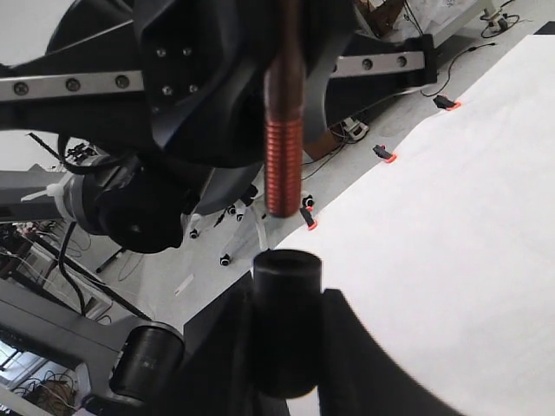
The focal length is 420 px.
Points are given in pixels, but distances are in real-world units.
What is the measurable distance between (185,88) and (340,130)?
2.398 m

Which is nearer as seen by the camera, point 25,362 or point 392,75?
point 392,75

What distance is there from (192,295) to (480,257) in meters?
2.397

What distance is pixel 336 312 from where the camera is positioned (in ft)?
0.334

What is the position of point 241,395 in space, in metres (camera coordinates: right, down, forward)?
(-0.007, 0.035, 0.073)

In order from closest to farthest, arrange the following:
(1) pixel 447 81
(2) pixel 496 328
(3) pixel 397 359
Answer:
(2) pixel 496 328, (3) pixel 397 359, (1) pixel 447 81

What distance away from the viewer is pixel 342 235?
0.621 meters

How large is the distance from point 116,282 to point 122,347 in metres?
3.573

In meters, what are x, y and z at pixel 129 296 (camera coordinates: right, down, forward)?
(-1.175, 0.825, 3.306)

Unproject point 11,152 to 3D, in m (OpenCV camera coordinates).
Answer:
(-1.788, -0.244, 2.844)

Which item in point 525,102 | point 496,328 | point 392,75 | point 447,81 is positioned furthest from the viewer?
point 447,81

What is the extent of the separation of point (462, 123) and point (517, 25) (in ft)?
6.032

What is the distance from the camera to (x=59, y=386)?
2451mm

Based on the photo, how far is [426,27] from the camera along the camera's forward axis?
2237 millimetres

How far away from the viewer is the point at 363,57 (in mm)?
154

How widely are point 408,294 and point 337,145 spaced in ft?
6.920

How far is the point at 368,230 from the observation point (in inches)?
23.14

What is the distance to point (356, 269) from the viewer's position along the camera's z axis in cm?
55.1

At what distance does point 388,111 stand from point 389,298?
207.3cm

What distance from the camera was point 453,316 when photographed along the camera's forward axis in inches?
16.25

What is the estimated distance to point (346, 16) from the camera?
8.7cm

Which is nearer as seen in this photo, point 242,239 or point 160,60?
point 160,60

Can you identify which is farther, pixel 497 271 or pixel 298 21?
pixel 497 271
